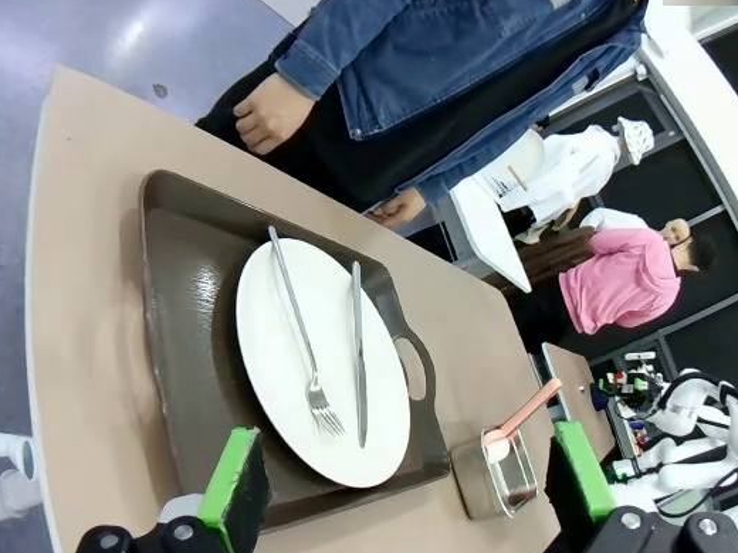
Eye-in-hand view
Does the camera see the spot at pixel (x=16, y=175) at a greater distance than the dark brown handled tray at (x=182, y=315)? Yes.
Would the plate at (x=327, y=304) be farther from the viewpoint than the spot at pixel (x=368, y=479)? Yes.
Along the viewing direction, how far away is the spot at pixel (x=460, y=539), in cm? 57.5 centimeters.
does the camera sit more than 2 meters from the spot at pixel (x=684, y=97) Yes.
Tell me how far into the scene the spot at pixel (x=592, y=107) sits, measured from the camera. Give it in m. 4.268 meters.
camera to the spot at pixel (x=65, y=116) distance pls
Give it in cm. 35.4 centimeters.
